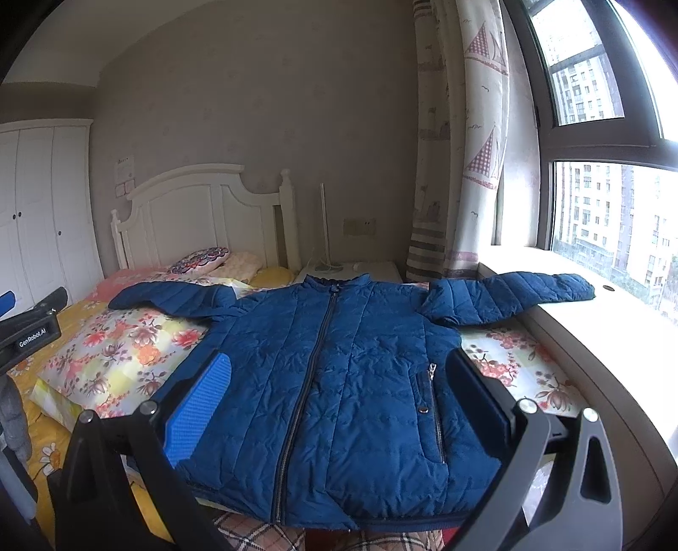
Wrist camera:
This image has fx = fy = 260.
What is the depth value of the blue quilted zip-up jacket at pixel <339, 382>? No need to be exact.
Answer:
About 37 cm.
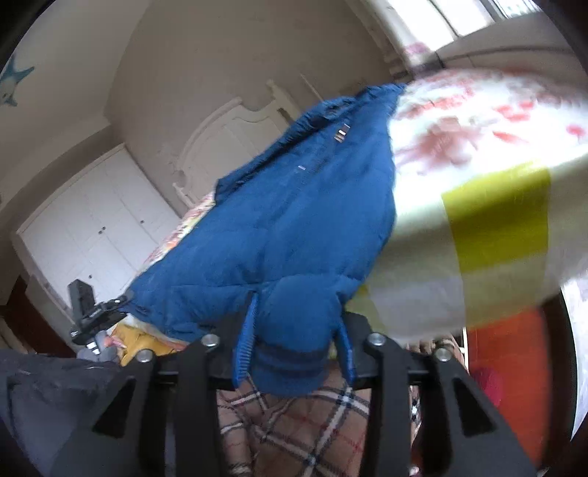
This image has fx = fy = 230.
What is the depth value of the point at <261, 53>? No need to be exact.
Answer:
About 107 cm.
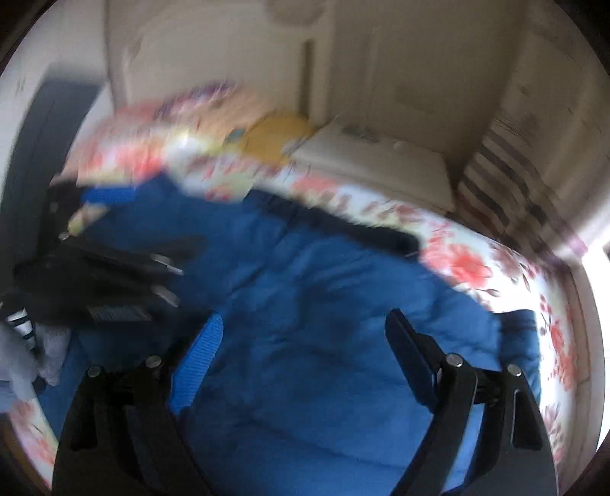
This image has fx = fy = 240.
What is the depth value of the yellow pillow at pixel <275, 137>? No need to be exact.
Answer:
About 77 cm.
